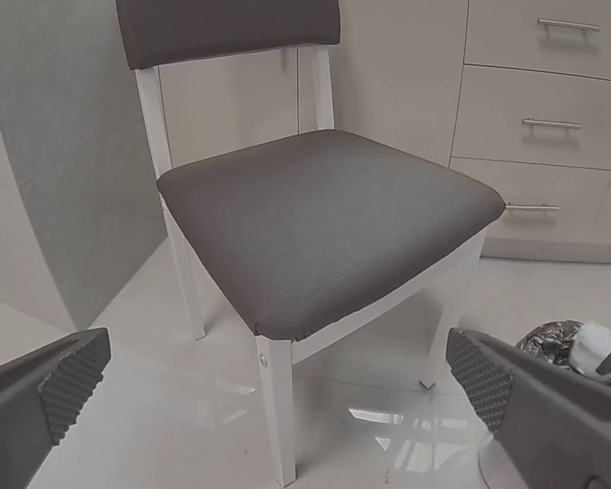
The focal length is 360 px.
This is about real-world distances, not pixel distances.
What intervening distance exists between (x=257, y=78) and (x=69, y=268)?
24.21 inches

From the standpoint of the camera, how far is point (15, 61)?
0.444 meters

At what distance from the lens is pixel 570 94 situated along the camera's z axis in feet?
2.231

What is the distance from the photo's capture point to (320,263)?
34.8 cm

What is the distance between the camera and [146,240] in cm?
100.5

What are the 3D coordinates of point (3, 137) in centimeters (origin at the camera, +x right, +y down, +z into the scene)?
(-50.6, -15.4, 46.8)

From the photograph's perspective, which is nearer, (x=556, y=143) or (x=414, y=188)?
(x=414, y=188)

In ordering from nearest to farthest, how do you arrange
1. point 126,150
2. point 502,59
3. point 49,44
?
1. point 49,44
2. point 502,59
3. point 126,150

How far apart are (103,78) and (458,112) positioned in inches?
32.23

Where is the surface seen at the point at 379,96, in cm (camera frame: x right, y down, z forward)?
(17.4, -32.9, 77.4)

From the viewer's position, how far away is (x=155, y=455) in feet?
1.947

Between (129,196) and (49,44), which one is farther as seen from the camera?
(129,196)

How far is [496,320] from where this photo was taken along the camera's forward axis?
2.823 feet

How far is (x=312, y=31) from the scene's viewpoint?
55.7cm

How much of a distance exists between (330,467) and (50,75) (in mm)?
869

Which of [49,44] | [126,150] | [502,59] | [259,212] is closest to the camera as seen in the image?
[259,212]

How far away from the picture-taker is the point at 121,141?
80.3cm

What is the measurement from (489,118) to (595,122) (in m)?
0.275

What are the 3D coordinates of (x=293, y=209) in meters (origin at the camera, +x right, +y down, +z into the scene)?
(-0.014, -0.040, 0.425)

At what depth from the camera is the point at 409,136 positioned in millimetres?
819

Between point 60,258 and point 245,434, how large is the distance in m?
0.507

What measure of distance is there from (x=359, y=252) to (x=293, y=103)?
57.4cm

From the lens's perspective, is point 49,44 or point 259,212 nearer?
point 259,212
